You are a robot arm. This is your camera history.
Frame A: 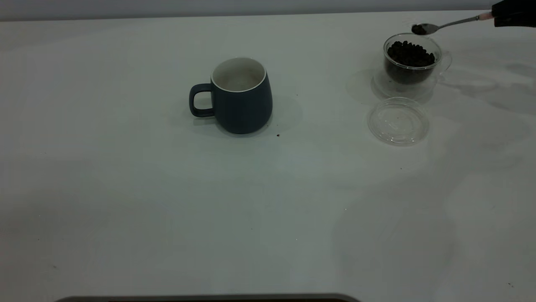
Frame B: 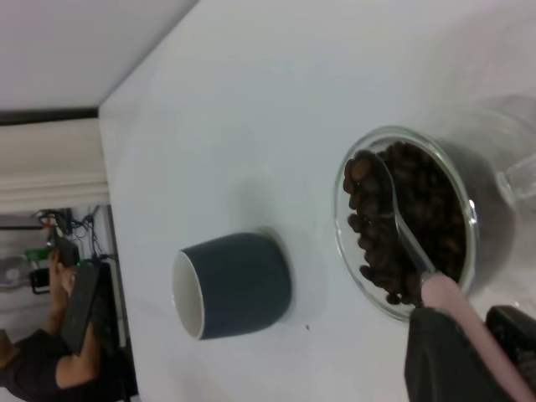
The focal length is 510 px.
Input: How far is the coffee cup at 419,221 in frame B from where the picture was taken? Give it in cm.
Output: Roughly 22.9 cm
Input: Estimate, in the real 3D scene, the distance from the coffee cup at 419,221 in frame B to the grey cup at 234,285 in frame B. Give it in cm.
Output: Roughly 22.8 cm
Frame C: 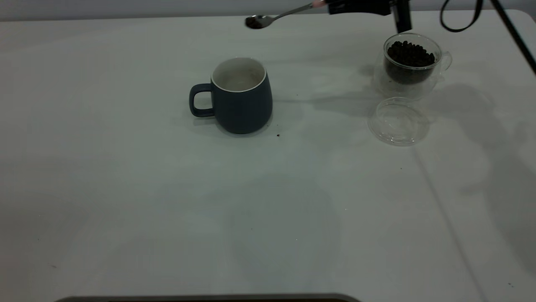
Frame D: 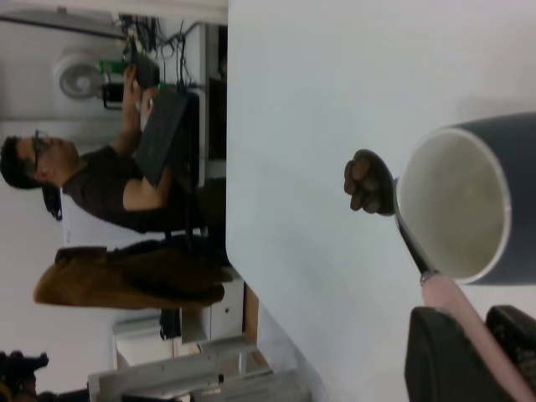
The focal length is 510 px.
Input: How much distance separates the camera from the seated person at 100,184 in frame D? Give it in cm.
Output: Roughly 176.3 cm
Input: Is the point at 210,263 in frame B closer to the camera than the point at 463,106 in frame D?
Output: No
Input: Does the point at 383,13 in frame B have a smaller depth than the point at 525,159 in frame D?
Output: No
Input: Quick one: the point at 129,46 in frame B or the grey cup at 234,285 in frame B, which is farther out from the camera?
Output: The point at 129,46 in frame B
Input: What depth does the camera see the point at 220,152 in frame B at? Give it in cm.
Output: Roughly 54.7 cm
